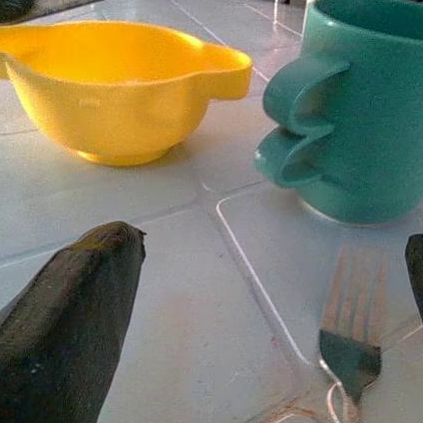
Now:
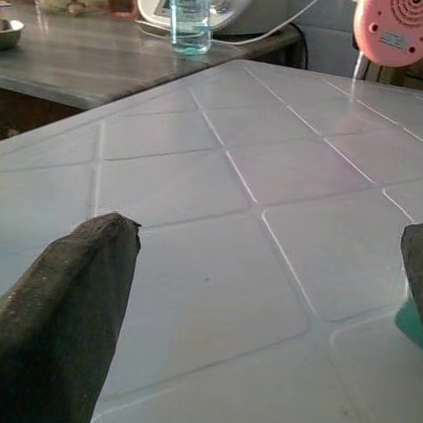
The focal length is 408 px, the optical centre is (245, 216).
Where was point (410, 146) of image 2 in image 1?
hidden
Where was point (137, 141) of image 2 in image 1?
hidden
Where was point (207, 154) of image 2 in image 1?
hidden
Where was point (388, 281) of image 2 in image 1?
hidden
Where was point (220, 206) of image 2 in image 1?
hidden
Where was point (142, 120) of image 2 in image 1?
hidden
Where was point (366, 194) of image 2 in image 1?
hidden
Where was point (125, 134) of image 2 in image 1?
hidden
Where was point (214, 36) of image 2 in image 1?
out of view
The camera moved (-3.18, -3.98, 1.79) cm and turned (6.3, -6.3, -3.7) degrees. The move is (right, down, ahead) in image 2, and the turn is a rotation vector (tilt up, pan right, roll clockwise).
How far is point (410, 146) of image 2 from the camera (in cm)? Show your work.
Match in image 1: hidden, so can't triangulate
Depth by eye ≈ 40.8 cm
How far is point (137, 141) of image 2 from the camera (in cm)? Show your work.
Match in image 1: hidden, so can't triangulate
Depth by eye ≈ 36.9 cm
